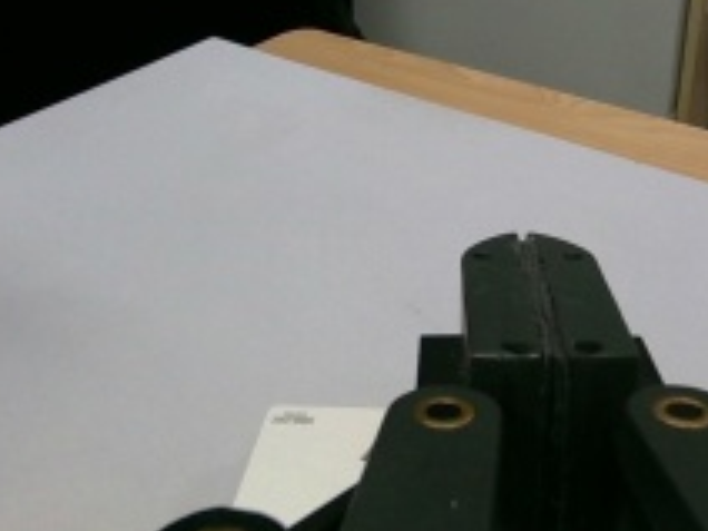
- Where along the depth axis is the power strip at [305, 455], counting from the camera?
a) 17.8 centimetres
b) 51.4 centimetres
c) 25.3 centimetres
d) 36.1 centimetres
- c
- Could you check if pixel [452, 439] is closer to the camera than 10 centimetres?
a) No
b) Yes
- b
- i need the depth for pixel [78, 429]
a) 31.4 centimetres
b) 53.9 centimetres
- a
- Verify: pixel [155, 449] has smaller depth from the camera than pixel [91, 272].
a) No
b) Yes
- b
- Can you measure the power strip at [305, 455] to pixel [489, 485]?
a) 10.0 centimetres
b) 20.0 centimetres
- b
- Who's farther from the camera here, pixel [88, 499] or pixel [499, 372]?
a) pixel [88, 499]
b) pixel [499, 372]
- a
- Camera distance of pixel [489, 485]?
a) 6.1 centimetres
b) 3.2 centimetres
- a
